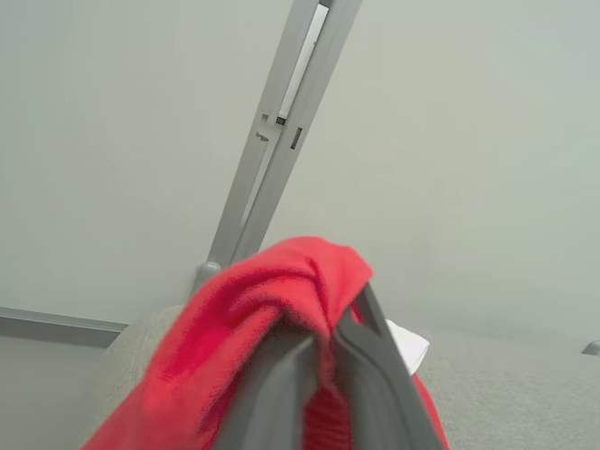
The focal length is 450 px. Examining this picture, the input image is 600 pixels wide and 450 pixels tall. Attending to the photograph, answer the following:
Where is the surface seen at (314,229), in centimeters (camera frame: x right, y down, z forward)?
(2.5, 0.9, 76.1)

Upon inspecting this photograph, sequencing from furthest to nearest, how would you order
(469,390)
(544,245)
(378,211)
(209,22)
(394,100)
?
(544,245), (378,211), (394,100), (209,22), (469,390)

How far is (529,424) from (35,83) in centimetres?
71.0

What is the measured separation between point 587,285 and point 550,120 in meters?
0.457

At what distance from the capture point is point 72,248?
684 millimetres

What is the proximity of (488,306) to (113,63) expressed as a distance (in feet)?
2.762

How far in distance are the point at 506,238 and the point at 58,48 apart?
0.808 m

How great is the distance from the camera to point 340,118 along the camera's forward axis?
67.8 centimetres

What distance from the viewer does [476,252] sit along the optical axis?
870mm

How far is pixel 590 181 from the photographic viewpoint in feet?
2.765

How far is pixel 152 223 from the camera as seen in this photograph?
2.280 ft

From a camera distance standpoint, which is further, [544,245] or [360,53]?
[544,245]

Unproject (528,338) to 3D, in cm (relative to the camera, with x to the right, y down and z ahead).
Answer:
(54.5, 27.2, 104.2)

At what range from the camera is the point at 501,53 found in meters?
0.681

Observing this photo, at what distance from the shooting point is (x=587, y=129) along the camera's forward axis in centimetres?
78.2

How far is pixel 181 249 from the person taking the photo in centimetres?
72.8

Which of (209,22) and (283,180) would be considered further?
(283,180)

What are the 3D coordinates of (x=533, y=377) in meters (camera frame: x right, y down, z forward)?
(0.304, 0.199, 0.567)

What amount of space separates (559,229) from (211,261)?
27.15 inches

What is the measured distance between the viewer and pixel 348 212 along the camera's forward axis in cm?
76.3

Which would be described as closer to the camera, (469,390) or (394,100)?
(469,390)

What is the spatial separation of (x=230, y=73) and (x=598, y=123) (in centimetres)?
65.3

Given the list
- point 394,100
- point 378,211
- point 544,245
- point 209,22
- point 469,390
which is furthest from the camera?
point 544,245
